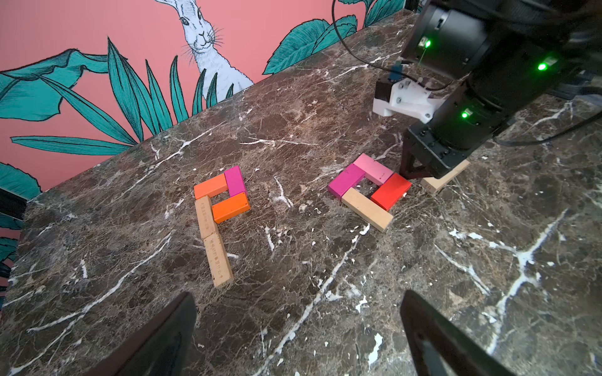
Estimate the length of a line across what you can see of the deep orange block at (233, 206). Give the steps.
True span ≈ 6.2 cm
Edge pixels: (213, 215), (248, 200)
Span in the image = √((248 - 213)² + (215 - 200)²) = 38 px
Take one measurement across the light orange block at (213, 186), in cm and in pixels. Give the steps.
True span ≈ 6.1 cm
Edge pixels: (194, 195), (226, 181)
Span in the image = √((226 - 194)² + (195 - 181)²) = 35 px
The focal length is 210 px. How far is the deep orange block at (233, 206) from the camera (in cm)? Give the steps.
Distance from the camera = focal length × true span / span in the image = 210 × 6.2 / 38 = 34.3 cm
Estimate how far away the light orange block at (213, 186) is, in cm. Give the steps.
Distance from the camera = focal length × true span / span in the image = 210 × 6.1 / 35 = 36.6 cm
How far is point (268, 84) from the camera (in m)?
0.56
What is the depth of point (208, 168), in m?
0.43
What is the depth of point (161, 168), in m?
0.45
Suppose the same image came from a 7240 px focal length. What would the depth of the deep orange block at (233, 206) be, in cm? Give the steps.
Distance from the camera = focal length × true span / span in the image = 7240 × 6.2 / 38 = 1181.3 cm
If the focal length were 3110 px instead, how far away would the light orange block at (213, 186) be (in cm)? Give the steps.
Distance from the camera = focal length × true span / span in the image = 3110 × 6.1 / 35 = 542.0 cm
